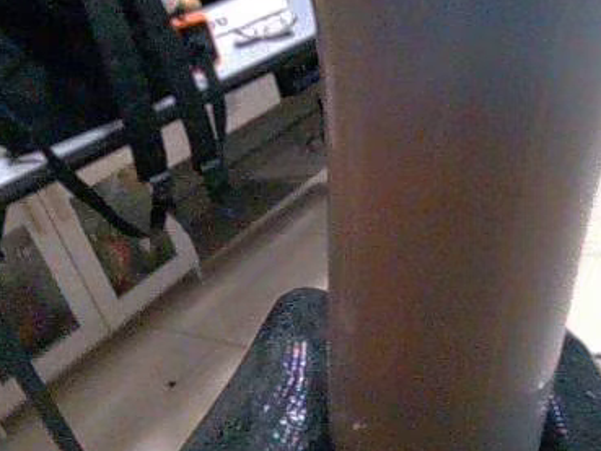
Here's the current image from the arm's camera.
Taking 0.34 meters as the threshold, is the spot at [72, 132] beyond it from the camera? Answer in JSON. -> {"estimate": true}
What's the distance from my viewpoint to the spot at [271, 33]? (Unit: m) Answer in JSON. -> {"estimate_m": 1.150}
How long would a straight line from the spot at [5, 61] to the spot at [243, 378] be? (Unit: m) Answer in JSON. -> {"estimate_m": 0.812}
